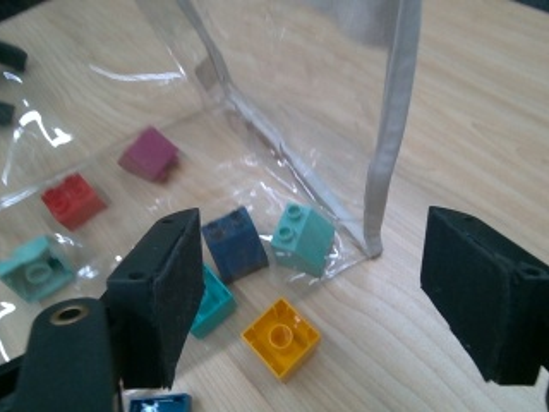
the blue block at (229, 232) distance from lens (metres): 0.230
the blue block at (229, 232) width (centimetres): 3.0
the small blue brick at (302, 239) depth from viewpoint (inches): 8.8
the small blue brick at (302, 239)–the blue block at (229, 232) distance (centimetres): 4.6
